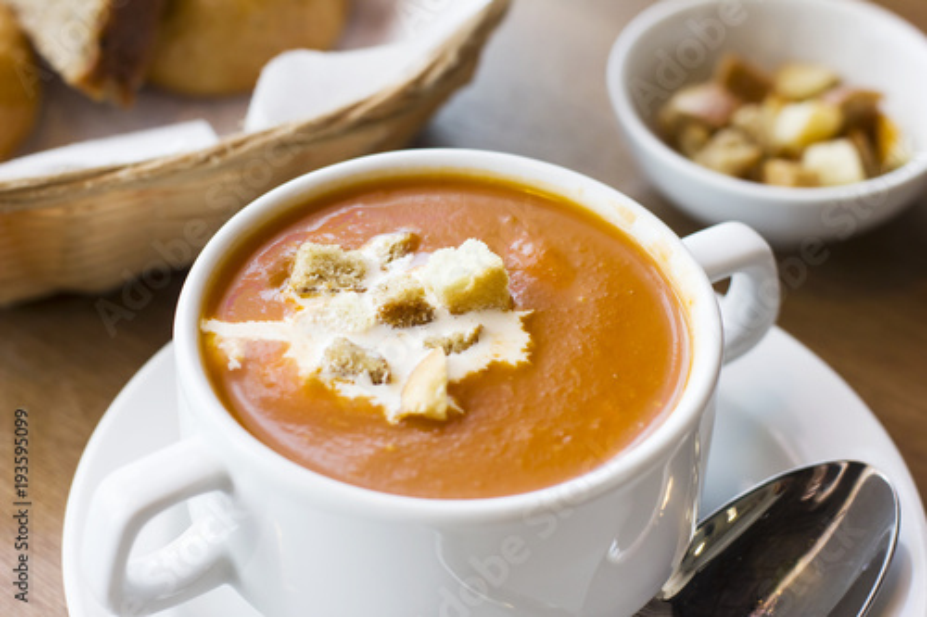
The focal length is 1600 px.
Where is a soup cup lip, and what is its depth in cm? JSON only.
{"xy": [423, 504], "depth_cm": 28.5}
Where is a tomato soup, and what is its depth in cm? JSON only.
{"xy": [497, 404], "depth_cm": 30.9}
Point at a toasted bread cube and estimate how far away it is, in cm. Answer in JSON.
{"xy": [468, 278], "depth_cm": 32.0}
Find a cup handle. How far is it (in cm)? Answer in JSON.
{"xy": [132, 517], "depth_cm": 28.9}
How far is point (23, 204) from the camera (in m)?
0.38
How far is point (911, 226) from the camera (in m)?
0.48
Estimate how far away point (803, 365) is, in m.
0.39
